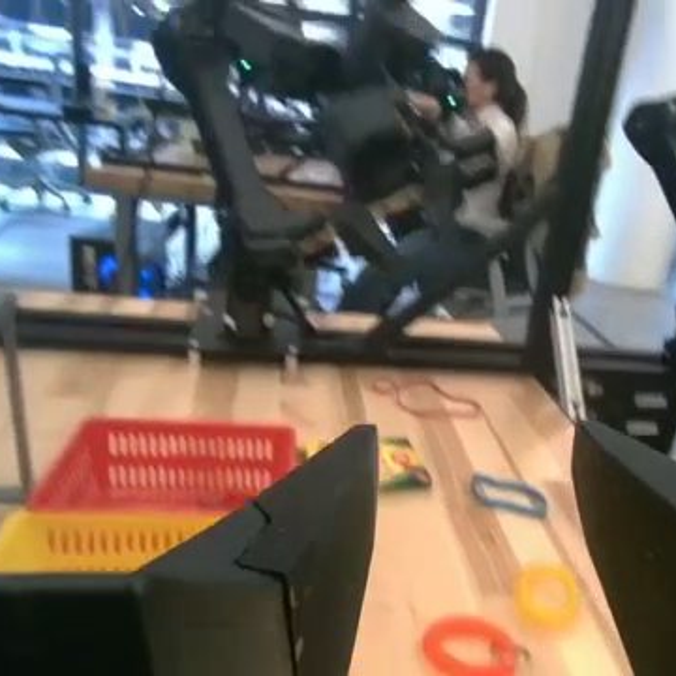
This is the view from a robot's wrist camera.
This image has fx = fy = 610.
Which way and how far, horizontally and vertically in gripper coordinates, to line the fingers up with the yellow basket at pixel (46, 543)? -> 23.0 cm left / 17.0 cm down
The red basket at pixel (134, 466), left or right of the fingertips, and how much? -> 23.2 cm left
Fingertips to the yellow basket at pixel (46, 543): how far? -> About 34.2 cm
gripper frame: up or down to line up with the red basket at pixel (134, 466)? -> Down
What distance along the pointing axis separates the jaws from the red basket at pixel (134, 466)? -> About 29.8 cm
